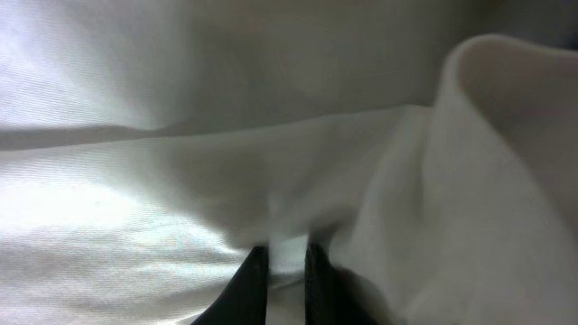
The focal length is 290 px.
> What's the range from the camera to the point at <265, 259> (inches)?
3.5
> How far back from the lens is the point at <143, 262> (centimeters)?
9.7
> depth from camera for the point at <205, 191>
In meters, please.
0.087
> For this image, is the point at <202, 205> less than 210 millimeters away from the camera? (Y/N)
Y
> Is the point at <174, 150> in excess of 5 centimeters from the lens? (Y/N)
Y
